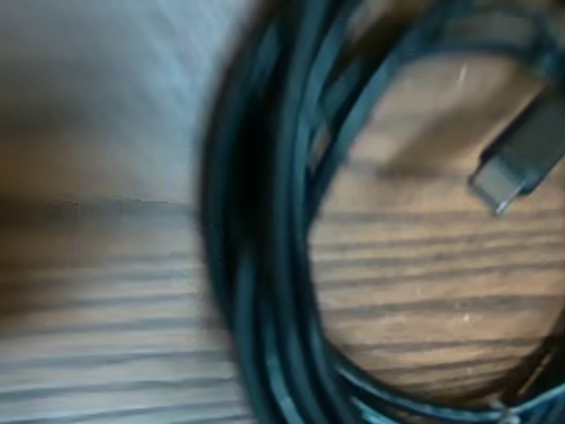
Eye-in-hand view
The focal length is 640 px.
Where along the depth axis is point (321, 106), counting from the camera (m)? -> roughly 0.123 metres
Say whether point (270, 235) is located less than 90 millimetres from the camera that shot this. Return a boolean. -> false
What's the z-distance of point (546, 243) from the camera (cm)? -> roughly 15.3 centimetres
